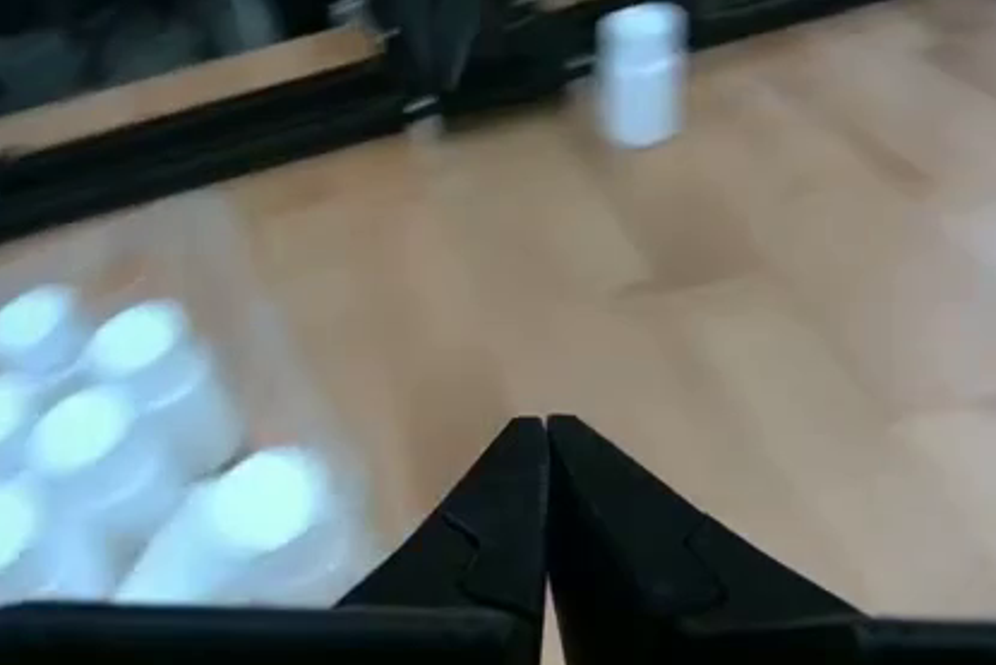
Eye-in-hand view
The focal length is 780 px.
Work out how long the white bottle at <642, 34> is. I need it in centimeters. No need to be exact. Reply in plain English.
Measured end to end, the white bottle at <642, 34> is approximately 8 cm.

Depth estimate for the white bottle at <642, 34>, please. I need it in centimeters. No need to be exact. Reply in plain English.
The white bottle at <642, 34> has a depth from the camera of 42 cm.

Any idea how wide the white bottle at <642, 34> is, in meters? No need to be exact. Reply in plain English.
Side to side, the width of the white bottle at <642, 34> is about 0.05 m.

